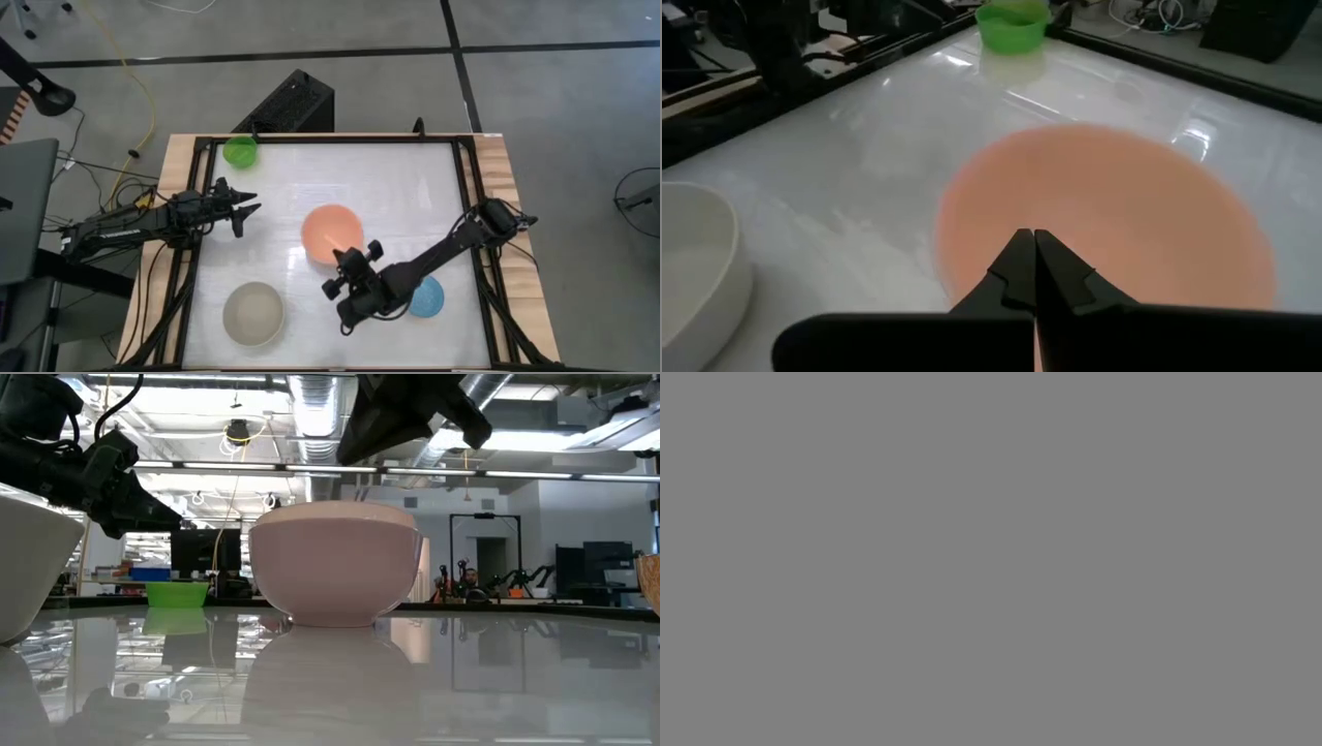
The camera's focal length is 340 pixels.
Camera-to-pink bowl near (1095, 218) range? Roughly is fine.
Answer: The z-distance from the camera to the pink bowl near (1095, 218) is 275 mm.
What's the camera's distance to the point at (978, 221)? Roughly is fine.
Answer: Looking through the camera, the point at (978, 221) is about 241 mm away.
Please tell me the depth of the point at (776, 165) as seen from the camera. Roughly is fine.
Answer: Looking through the camera, the point at (776, 165) is about 424 mm away.
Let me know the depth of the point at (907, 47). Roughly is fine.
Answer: The camera sees the point at (907, 47) at a depth of 615 mm.
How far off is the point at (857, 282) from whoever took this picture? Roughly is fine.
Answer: The camera sees the point at (857, 282) at a depth of 296 mm.
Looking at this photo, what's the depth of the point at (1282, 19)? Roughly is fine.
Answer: In this image, the depth of the point at (1282, 19) is roughly 2152 mm.
